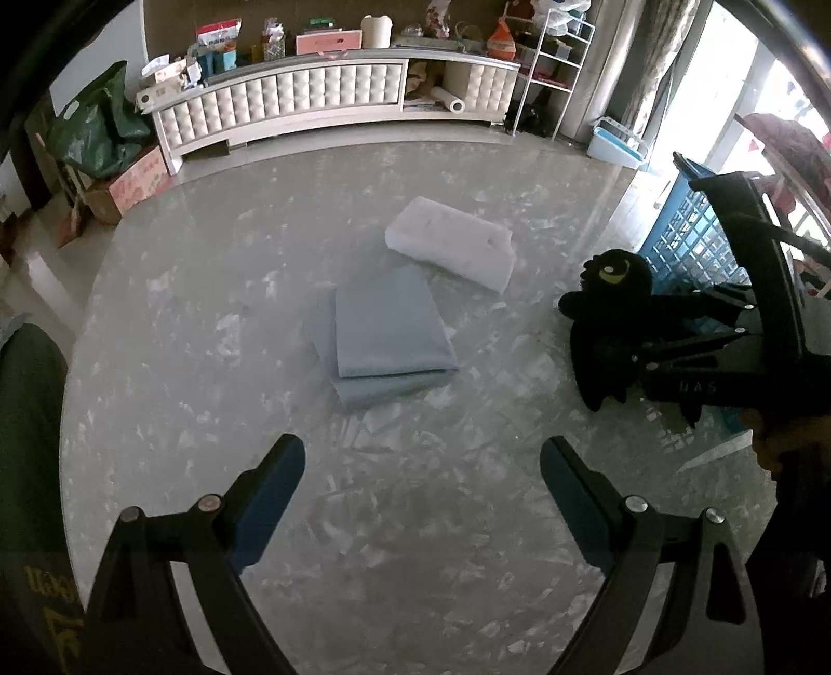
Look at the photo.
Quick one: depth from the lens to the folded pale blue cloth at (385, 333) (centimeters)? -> Roughly 19.5 cm from the viewpoint.
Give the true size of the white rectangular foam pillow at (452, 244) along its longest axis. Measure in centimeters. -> 9.8 cm, roughly.
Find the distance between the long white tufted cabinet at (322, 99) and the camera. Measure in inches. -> I'd say 40.7 in.
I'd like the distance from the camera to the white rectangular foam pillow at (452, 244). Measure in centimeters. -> Approximately 22.8 cm.
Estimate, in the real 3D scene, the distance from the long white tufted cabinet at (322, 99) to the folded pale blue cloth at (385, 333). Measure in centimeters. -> About 142.5 cm, straight-line.
